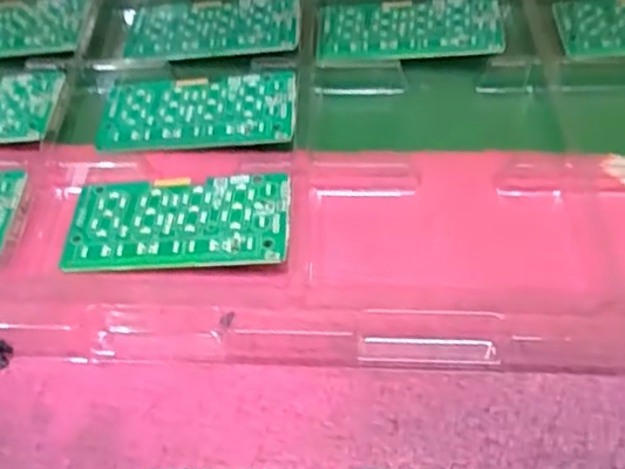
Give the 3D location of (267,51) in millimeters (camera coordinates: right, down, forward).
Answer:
(-23, -95, 371)

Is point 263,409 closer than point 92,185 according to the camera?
Yes

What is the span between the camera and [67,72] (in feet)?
1.168

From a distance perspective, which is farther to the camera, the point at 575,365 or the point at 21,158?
the point at 21,158

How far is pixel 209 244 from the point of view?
0.292 m

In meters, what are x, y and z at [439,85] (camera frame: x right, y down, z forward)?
(0.063, -0.075, 0.366)

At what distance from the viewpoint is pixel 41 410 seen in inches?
10.12

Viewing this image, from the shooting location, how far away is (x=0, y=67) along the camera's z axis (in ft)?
1.194

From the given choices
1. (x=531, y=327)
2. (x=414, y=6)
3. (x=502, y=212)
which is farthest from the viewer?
(x=414, y=6)

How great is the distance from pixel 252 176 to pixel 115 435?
0.123m

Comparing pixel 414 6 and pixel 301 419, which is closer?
pixel 301 419

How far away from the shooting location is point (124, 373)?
0.265 metres

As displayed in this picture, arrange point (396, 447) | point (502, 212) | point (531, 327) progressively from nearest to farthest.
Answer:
point (396, 447) → point (531, 327) → point (502, 212)

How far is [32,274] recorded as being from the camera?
288mm

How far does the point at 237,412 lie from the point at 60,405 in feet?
0.215

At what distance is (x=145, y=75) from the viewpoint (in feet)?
1.202

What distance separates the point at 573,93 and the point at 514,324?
0.142 metres

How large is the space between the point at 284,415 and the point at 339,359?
30mm

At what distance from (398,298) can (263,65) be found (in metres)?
0.146

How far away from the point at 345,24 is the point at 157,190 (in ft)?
0.496

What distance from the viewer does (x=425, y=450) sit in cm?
24.9

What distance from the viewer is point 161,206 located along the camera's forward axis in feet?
1.007

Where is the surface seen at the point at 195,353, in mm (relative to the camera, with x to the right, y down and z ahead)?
(-44, 45, 270)
